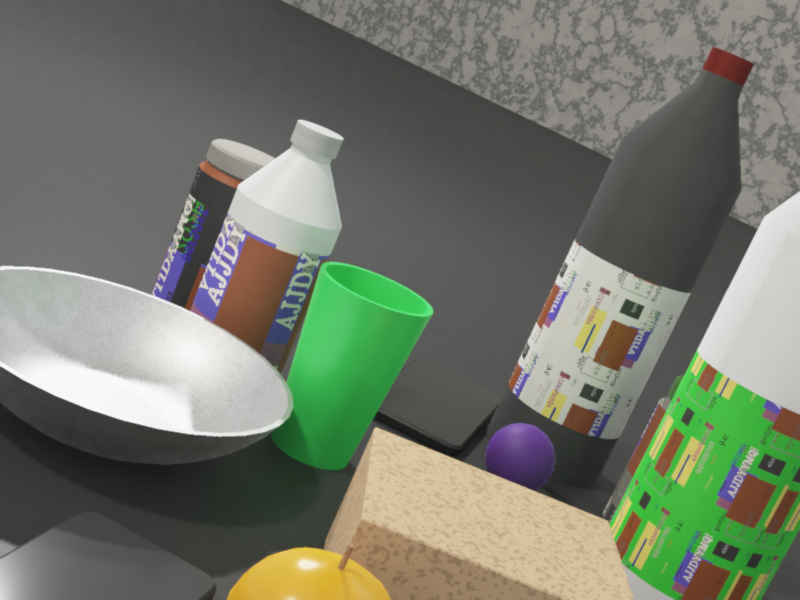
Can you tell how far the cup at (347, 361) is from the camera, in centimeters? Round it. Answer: Around 66 centimetres.
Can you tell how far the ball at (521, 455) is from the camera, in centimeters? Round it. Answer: Around 75 centimetres.
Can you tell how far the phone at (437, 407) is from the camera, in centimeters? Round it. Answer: Around 85 centimetres.
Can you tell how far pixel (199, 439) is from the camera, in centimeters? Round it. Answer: Around 56 centimetres.
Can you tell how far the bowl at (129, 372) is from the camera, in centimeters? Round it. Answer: Around 69 centimetres.
